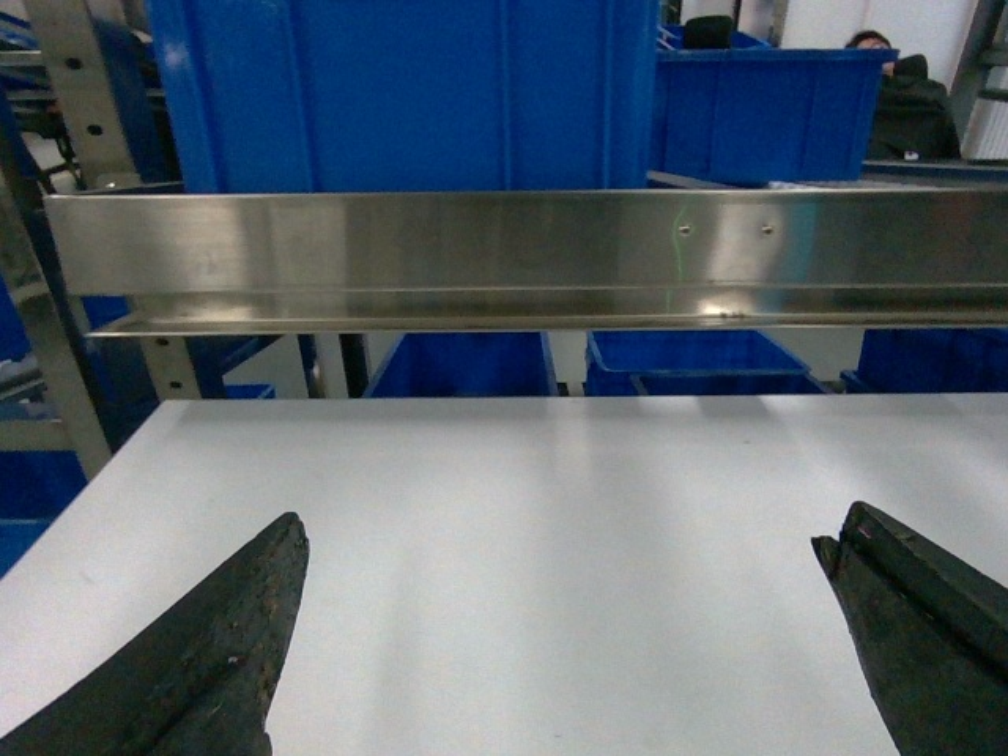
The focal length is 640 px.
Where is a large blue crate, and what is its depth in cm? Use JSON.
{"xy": [403, 95], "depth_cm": 41.2}
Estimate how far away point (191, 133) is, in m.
0.42
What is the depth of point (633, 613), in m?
0.35
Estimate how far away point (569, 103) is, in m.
0.41
